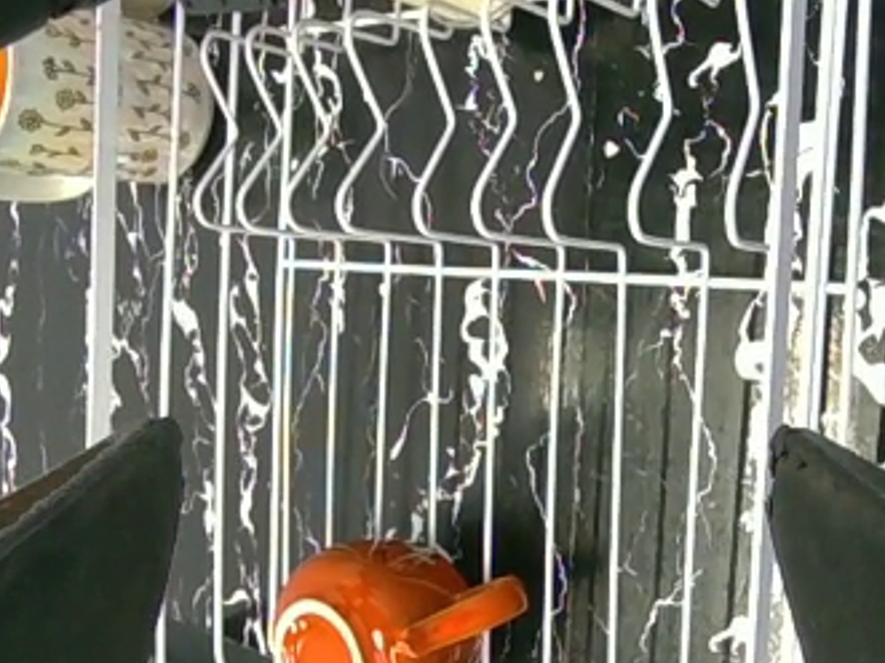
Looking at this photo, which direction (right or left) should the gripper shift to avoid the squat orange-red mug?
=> right
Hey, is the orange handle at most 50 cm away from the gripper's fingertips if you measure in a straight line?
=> Yes
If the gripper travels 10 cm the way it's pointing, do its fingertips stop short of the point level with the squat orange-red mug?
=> No
